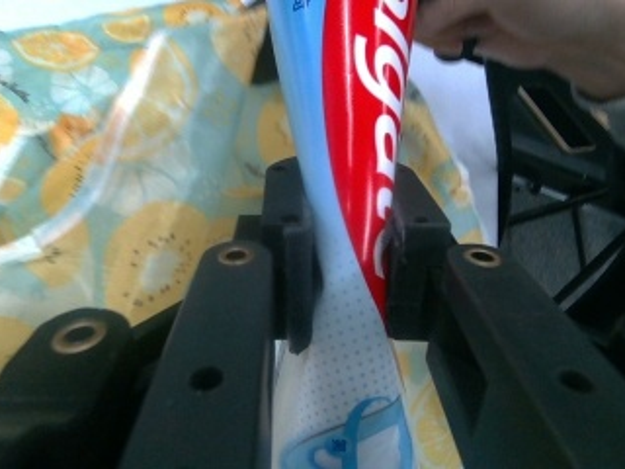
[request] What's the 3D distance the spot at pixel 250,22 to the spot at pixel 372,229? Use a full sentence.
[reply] The Euclidean distance from the spot at pixel 250,22 to the spot at pixel 372,229 measures 10.3 cm.
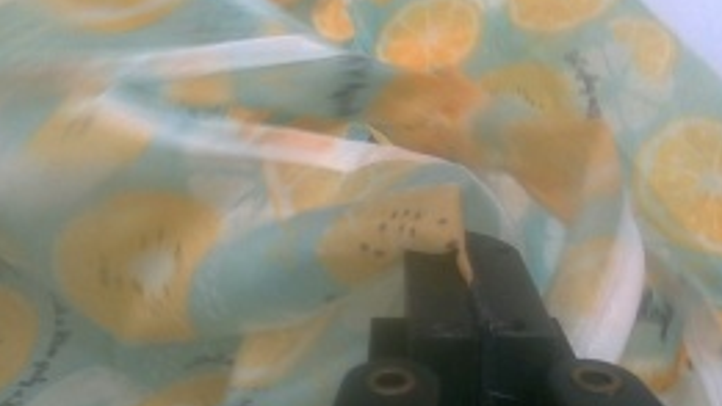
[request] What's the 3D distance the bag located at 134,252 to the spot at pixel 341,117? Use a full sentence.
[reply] The Euclidean distance from the bag located at 134,252 to the spot at pixel 341,117 measures 7.6 cm.
